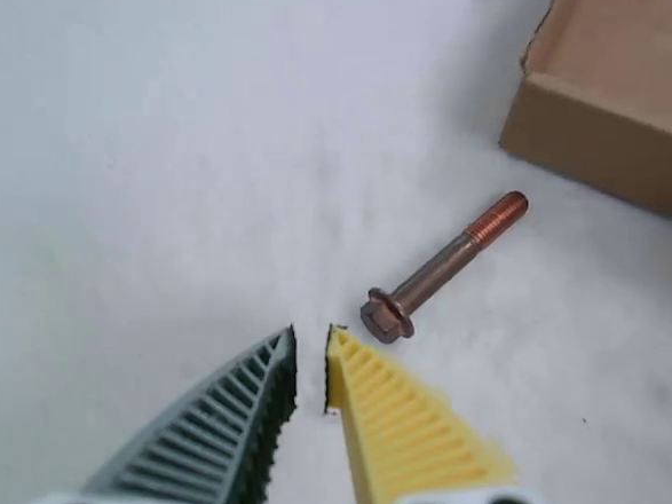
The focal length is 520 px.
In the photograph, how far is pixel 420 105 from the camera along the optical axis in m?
0.21

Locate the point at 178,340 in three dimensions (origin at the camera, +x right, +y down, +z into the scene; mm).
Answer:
(-55, 31, 180)

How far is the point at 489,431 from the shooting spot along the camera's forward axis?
165 mm

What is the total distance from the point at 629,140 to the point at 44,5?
25.0 centimetres

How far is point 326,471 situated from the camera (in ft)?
0.54

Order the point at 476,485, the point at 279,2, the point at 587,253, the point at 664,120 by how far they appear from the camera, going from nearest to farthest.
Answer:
the point at 476,485 → the point at 664,120 → the point at 587,253 → the point at 279,2

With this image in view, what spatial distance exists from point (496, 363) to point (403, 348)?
30 mm

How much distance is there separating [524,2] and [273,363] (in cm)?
19.5

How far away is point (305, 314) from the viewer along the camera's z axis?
18.1 centimetres

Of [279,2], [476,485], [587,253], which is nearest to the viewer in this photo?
[476,485]

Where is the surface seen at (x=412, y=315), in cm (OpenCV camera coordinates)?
(2.6, 2.2, 17.9)

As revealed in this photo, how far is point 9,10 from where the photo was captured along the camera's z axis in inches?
9.27

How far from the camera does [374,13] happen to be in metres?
0.23

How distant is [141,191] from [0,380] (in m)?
0.08

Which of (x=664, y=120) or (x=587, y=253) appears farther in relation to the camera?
(x=587, y=253)

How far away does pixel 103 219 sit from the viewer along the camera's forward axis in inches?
7.76

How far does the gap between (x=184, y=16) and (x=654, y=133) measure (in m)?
0.19

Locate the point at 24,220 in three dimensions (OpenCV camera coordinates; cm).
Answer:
(-12.1, -1.2, 19.9)

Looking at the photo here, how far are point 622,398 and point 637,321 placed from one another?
0.086 ft

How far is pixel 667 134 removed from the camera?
0.15 m

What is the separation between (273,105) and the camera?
0.21 m

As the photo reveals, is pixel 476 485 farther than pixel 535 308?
No

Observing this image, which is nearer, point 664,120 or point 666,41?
point 664,120
